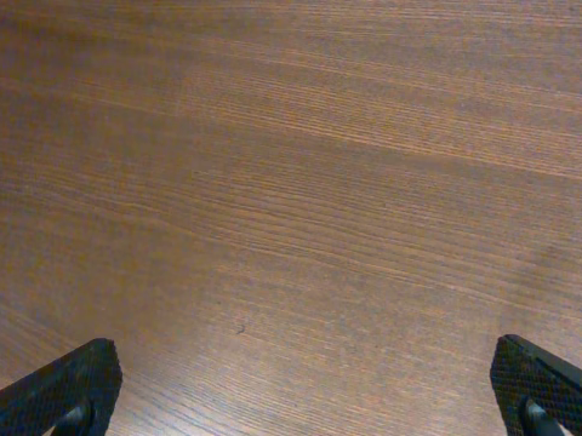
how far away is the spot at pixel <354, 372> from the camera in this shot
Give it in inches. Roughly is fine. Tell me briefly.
Measured from the camera, the spot at pixel <354, 372> is 12in away.
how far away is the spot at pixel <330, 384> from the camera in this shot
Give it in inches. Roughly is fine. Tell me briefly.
Measured from the camera, the spot at pixel <330, 384> is 12in away.
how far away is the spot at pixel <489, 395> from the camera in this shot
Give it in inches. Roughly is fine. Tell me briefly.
Measured from the camera, the spot at pixel <489, 395> is 11in away.
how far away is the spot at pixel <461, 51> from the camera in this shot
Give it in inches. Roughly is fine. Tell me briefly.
Measured from the camera, the spot at pixel <461, 51> is 13in away.
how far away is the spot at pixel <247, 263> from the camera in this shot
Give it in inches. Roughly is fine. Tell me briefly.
Measured from the camera, the spot at pixel <247, 263> is 14in away.
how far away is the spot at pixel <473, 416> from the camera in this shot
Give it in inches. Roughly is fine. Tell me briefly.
Measured from the camera, the spot at pixel <473, 416> is 11in away.
